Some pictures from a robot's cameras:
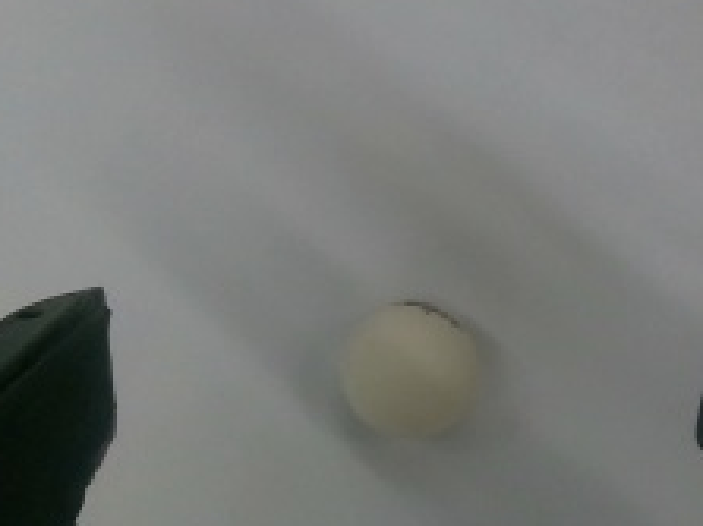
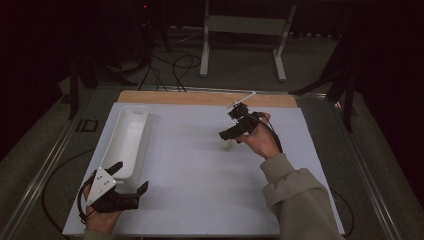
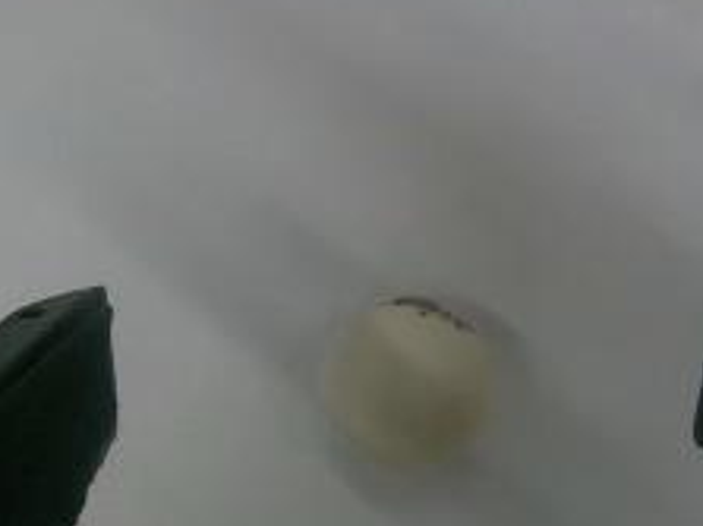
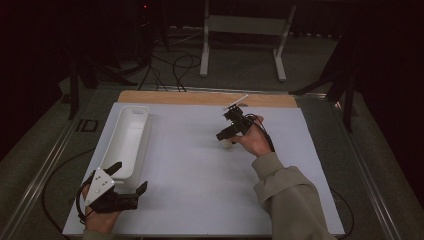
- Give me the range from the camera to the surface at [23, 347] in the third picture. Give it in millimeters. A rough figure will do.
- ~71 mm
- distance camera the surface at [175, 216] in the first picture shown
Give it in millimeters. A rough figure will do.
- ~235 mm
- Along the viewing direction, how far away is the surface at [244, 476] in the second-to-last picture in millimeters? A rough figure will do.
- ~173 mm
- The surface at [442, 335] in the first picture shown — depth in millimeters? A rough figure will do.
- ~188 mm
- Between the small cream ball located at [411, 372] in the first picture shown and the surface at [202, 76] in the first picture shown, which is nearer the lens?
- the small cream ball located at [411, 372] in the first picture shown
